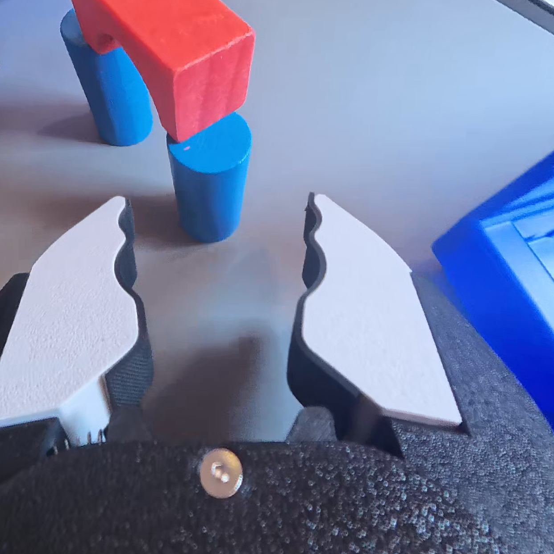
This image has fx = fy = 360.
1. Of the spot at 289,164 and the pillar located at 210,177, which lies nearer to the camera?
pillar located at 210,177
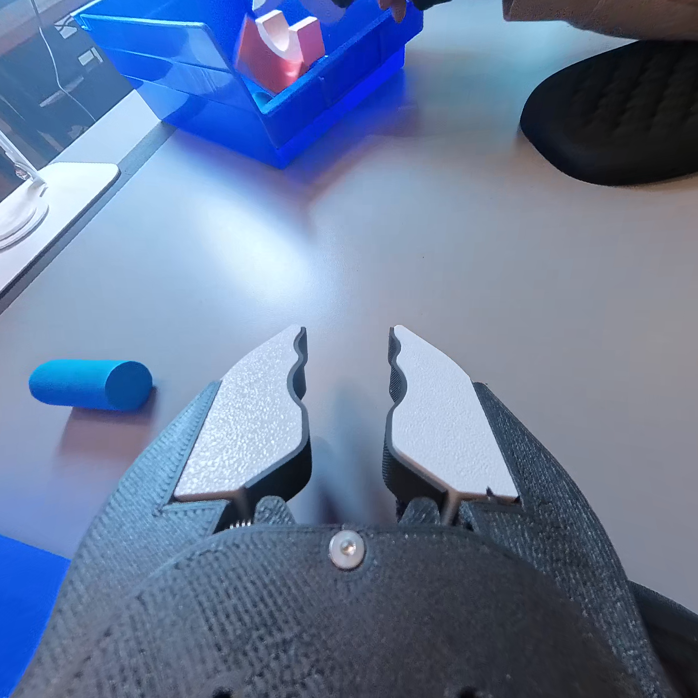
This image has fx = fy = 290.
2. Of the blurred red arch block located at 279,49 and the blue cylinder block located at 90,385, which lies nearer to the camera?
blue cylinder block
